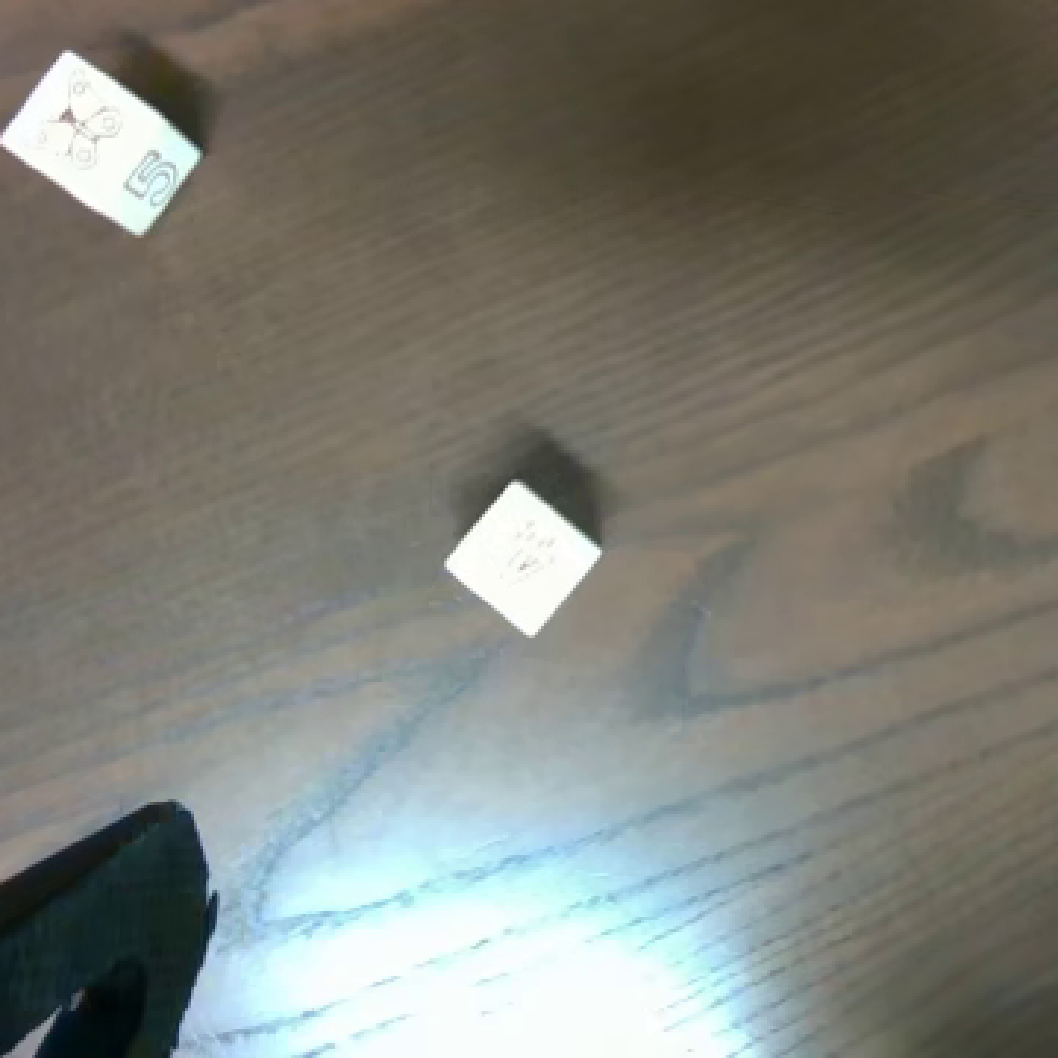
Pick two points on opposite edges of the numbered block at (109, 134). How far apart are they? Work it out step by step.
True span ≈ 3.0 cm
Opposite edges: (68, 193), (136, 97)
Span in pixels = √((136 - 68)² + (193 - 97)²) = 118 px
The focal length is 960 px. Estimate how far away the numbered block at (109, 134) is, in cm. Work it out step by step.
Distance from the camera = focal length × true span / span in pixels = 960 × 3.0 / 118 = 24.4 cm
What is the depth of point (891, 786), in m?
0.290
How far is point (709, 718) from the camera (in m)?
0.286
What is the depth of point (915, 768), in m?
0.290
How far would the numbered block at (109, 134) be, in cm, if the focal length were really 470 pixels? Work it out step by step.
Distance from the camera = focal length × true span / span in pixels = 470 × 3.0 / 118 = 11.9 cm
